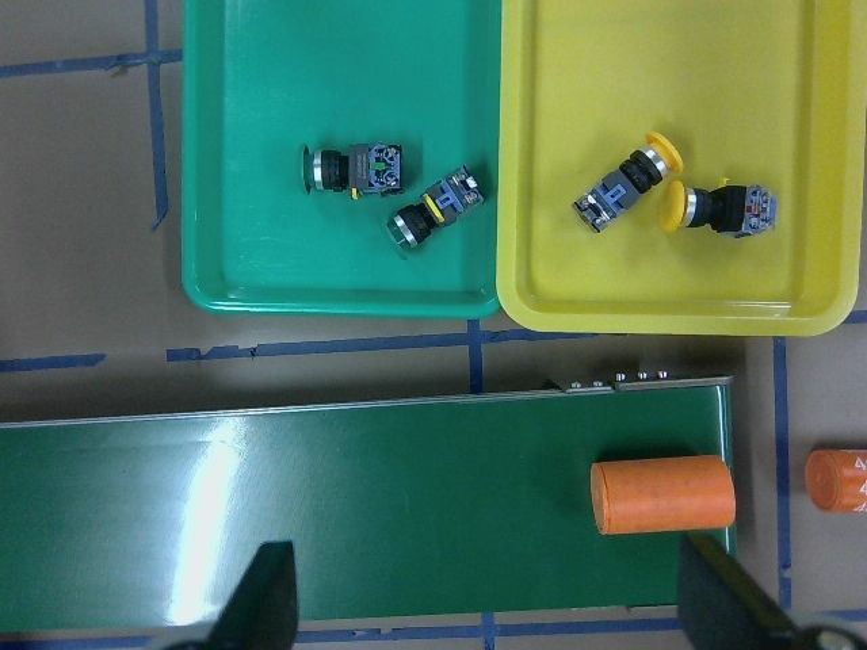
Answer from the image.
The TCP reaches the green tray at <285, 75> after a tool-frame translation of 13.2 centimetres left, 21.6 centimetres up and 36.0 centimetres forward.
Compared with the jaws, the plain orange cylinder at <654, 494> is off to the right.
The along-axis distance from the fingertips to the plain orange cylinder at <654, 494> works out to 24.1 centimetres.
